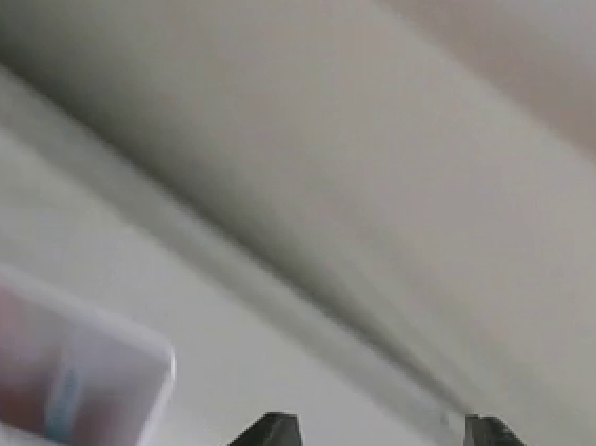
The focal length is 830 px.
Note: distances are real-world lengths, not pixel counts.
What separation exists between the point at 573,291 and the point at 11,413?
31.8 centimetres

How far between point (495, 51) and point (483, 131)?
0.043 m

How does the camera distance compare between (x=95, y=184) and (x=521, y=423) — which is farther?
(x=521, y=423)

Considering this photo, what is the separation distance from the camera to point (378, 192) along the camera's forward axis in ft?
1.647

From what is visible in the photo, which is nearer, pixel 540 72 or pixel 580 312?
pixel 540 72

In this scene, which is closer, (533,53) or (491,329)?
(533,53)

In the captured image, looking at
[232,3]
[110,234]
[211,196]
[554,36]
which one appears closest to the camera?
[554,36]

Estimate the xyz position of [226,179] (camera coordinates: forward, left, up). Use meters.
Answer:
(0.557, 0.045, 0.026)

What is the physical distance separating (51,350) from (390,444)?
280mm

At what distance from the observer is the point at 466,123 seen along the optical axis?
1.455 ft

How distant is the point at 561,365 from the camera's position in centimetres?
53.7

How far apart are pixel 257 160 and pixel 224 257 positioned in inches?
2.79

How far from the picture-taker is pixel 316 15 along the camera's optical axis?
0.450 meters

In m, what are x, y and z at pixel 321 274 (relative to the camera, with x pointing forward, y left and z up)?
(0.584, -0.017, -0.037)

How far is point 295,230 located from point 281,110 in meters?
0.094

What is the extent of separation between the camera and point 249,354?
0.522 meters

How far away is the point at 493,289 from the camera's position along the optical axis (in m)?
0.514

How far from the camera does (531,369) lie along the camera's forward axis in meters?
0.551

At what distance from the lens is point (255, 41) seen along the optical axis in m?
0.477

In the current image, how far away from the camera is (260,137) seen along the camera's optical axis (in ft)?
1.705

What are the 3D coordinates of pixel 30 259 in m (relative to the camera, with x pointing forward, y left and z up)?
(0.475, 0.145, -0.022)

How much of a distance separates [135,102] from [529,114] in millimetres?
253

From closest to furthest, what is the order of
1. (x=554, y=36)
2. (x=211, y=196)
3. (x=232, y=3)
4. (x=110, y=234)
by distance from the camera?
(x=554, y=36), (x=232, y=3), (x=110, y=234), (x=211, y=196)
